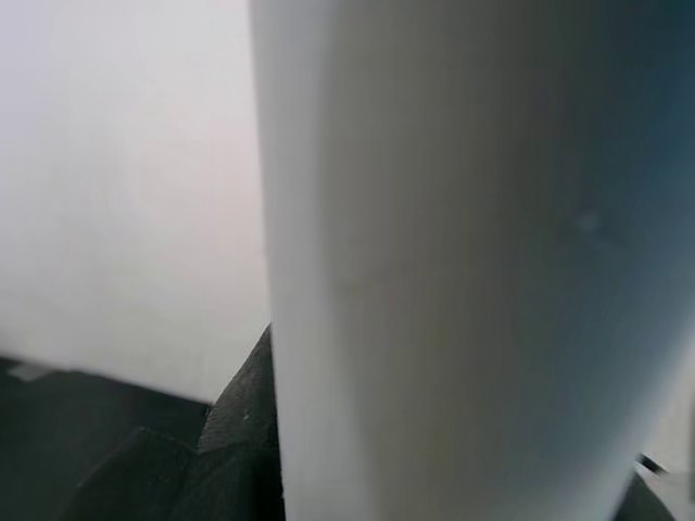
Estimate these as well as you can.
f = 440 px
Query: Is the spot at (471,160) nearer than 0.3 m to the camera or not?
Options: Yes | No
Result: Yes
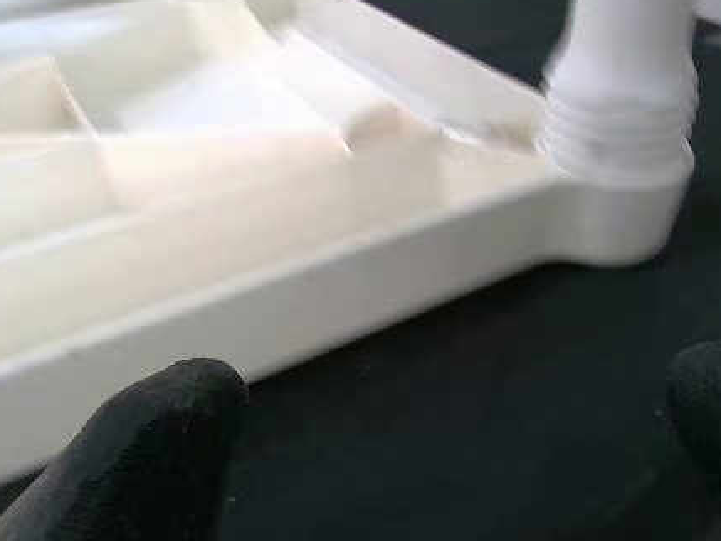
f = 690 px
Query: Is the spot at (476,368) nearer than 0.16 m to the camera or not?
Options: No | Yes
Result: No
